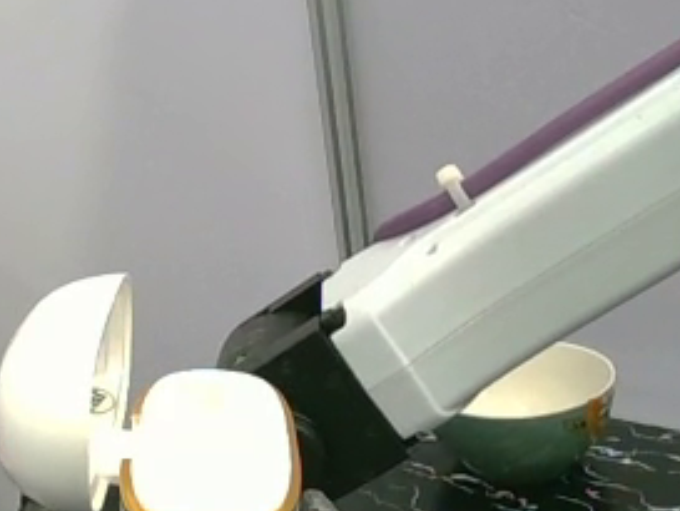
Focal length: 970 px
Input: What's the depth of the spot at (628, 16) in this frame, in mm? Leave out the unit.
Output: 856
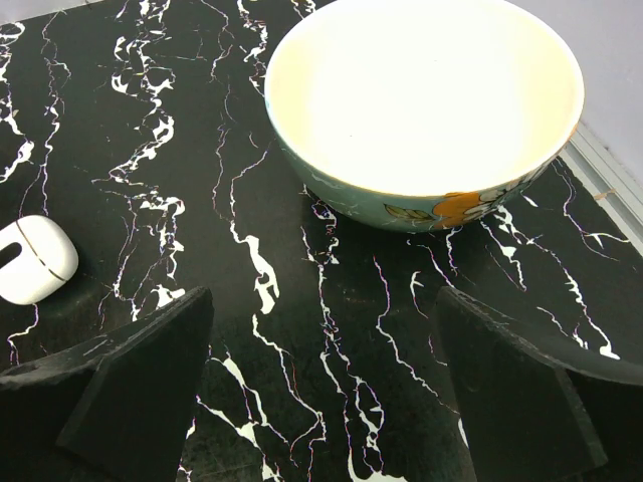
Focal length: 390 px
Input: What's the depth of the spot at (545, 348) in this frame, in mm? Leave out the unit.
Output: 86
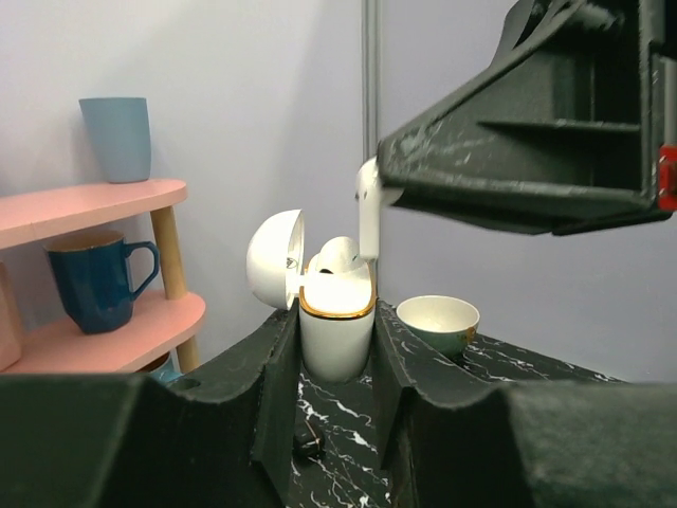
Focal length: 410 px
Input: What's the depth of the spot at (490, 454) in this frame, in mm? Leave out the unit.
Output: 40
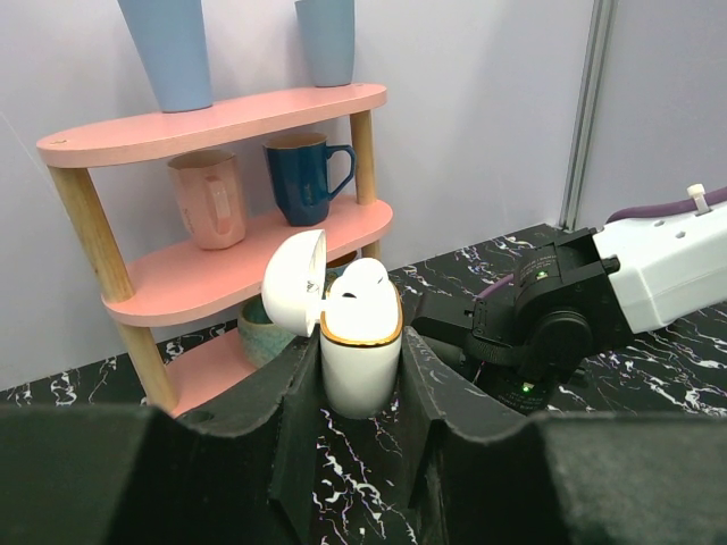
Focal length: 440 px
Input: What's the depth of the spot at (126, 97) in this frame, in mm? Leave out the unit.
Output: 560
